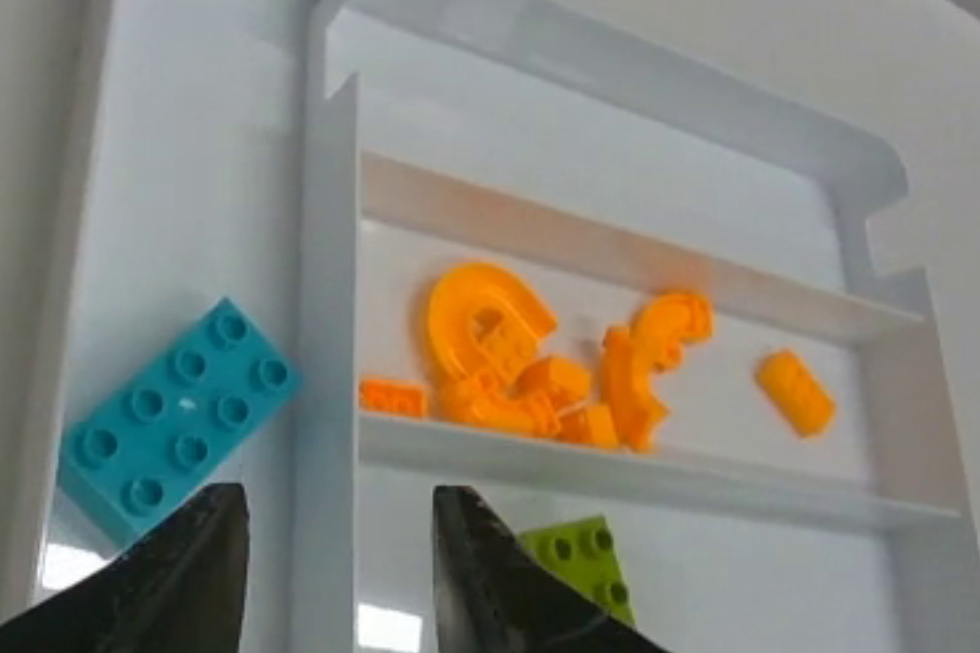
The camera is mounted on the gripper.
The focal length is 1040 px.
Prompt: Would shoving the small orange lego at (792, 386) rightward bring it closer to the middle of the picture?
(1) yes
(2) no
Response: (2) no

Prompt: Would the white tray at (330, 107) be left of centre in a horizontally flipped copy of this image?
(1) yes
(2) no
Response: (2) no

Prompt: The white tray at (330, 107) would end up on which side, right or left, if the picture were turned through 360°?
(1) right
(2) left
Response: (2) left

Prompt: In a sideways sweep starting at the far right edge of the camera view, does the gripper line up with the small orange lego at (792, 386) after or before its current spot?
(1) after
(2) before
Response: (2) before

